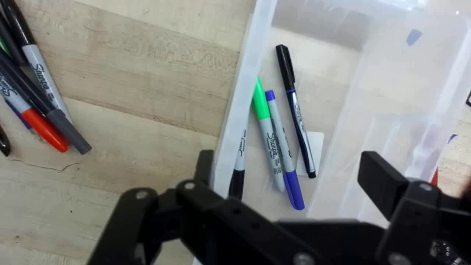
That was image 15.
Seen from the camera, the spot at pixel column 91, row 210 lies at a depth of 0.304 m.
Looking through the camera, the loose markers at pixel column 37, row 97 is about 0.254 m away.
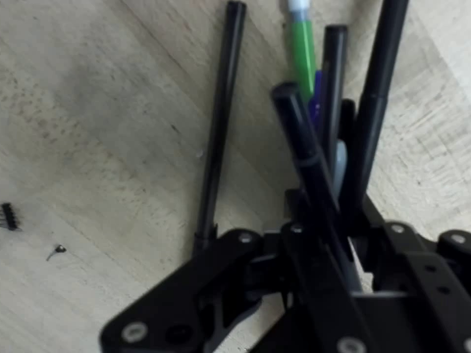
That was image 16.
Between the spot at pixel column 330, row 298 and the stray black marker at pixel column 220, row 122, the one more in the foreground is the spot at pixel column 330, row 298.
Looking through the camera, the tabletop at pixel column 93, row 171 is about 0.177 m away.
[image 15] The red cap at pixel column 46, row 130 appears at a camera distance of 0.263 m.
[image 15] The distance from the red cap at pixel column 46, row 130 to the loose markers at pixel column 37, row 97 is 0.033 m.
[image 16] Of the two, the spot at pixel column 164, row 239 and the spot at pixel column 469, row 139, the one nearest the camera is the spot at pixel column 469, row 139.
